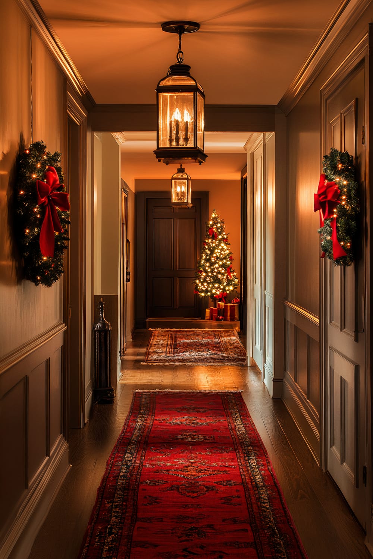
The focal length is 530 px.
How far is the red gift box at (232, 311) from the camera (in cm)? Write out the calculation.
Opposite edges: (231, 303), (231, 321)
Actual span: about 35.9 cm
Span in the image = 321 - 303 = 18 px
Distance = focal length * actual span / span in the image = 530 * 35.9 / 18 = 1057.1 cm
